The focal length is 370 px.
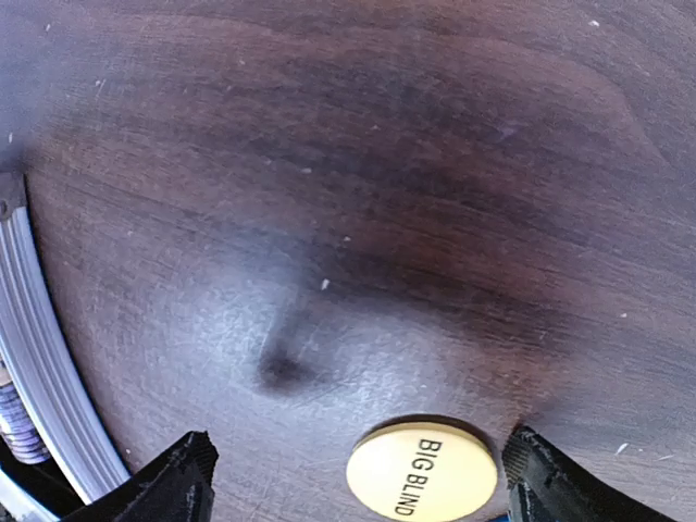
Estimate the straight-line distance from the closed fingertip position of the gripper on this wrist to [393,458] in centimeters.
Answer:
1.3

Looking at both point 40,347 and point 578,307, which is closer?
point 578,307

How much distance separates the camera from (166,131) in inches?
3.52

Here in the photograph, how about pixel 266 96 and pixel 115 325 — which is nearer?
pixel 266 96

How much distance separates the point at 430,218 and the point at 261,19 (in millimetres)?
64

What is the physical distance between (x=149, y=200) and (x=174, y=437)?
96mm

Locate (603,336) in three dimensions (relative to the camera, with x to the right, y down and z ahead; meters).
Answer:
(0.063, 0.020, 0.077)

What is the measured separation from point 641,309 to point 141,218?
0.466ft

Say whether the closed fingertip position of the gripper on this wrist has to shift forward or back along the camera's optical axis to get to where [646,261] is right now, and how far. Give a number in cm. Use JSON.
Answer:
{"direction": "back", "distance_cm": 2.2}

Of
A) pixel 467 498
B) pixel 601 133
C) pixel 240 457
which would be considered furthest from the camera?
pixel 240 457

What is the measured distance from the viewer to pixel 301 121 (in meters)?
0.081

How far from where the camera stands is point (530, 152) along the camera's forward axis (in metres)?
0.071

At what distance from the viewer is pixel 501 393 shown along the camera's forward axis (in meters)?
0.088

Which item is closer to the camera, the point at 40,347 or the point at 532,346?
the point at 532,346

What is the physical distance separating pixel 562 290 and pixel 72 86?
0.539ft

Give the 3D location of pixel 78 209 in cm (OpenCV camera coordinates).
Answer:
(-9.8, -1.8, 10.6)

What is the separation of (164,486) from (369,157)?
0.088 m

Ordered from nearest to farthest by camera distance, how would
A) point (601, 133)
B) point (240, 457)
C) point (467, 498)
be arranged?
point (601, 133), point (467, 498), point (240, 457)

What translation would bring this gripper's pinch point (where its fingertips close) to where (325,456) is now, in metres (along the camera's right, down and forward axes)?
(-0.011, 0.010, 0.017)

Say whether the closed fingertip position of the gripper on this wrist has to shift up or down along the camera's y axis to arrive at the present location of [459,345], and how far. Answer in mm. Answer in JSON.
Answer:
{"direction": "up", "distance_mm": 33}

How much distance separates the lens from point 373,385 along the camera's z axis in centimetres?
9.6

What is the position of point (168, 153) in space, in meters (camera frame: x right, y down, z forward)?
(-0.052, -0.029, 0.091)

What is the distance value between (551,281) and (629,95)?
0.048m

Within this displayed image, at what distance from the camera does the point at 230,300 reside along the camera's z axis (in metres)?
0.099

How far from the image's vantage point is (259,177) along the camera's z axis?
0.286 ft

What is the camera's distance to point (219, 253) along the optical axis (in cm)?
9.6

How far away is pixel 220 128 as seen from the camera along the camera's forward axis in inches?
3.38
